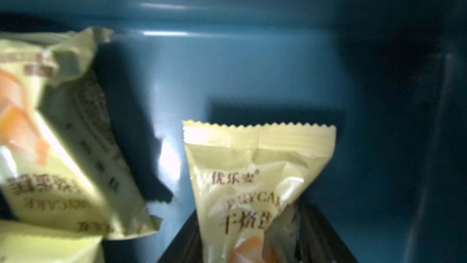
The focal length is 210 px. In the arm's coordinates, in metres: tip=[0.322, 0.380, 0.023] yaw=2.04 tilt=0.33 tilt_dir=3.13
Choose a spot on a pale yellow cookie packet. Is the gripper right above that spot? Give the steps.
Pale yellow cookie packet: at (12, 254)
Spot straight below the gripper: (252, 220)
Offset right in the picture ≈ -0.078 m
Offset up in the picture ≈ 0.012 m (as if seen from straight overhead; perspective puts the point's pixel below the landing spot)
Picture right, in the arm's axes = (cos(yaw), sin(yaw)) = (cos(2.04), sin(2.04)) = (-0.452, 0.892)
Picture up, in the arm's axes = (-sin(yaw), cos(yaw)) = (-0.892, -0.452)
Move = offset right × picture right + offset up × picture up = -0.078 × (-0.452, 0.892) + 0.012 × (-0.892, -0.452) = (0.025, -0.075) m
Target = tip + move = (0.322, 0.380) + (0.025, -0.075) = (0.347, 0.305) m
Length of the move = √(0.025² + (-0.075)²) = 0.079 m
Lined up (within 0.02 m)? 0.079 ≥ 0.02, so no
